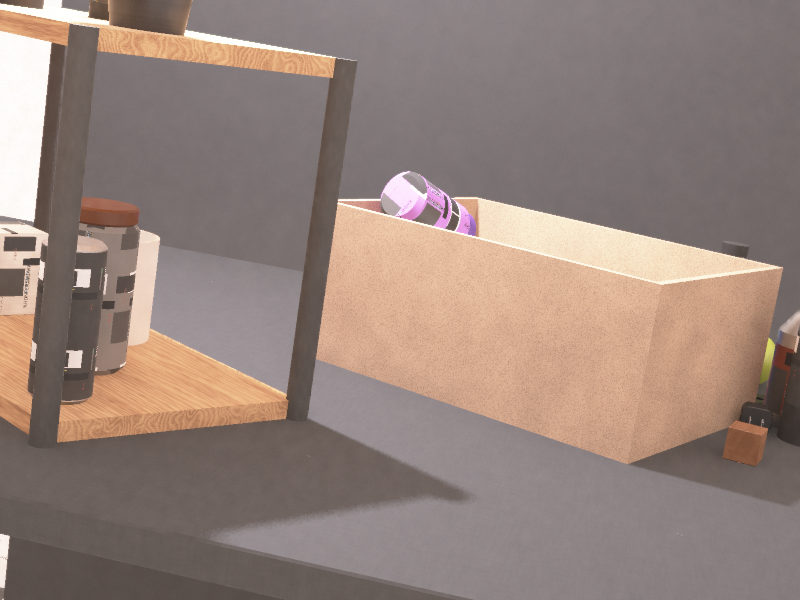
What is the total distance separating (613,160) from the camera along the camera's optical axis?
200.2 cm

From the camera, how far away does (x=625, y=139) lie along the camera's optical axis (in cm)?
199.3

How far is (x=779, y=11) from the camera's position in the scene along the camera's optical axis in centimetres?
192.0

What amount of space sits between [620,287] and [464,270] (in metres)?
0.171

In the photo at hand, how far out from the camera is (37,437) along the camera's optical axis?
1049 millimetres

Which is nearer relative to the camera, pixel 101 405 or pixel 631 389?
pixel 101 405

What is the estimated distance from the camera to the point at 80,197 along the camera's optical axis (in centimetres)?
102.1

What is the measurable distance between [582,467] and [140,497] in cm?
42.2

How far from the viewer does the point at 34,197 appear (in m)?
4.885

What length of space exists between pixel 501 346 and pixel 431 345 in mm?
83

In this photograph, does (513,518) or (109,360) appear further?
(109,360)

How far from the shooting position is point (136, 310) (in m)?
1.324

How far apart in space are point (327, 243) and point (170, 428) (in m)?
0.211

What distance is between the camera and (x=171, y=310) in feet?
5.187

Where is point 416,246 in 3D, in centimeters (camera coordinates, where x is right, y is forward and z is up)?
(1.7, 136.8, 5.4)

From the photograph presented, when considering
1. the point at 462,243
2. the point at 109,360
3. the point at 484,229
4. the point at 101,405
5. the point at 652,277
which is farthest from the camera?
the point at 484,229

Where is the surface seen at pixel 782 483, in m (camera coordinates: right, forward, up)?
(0.356, 1.258, -0.171)
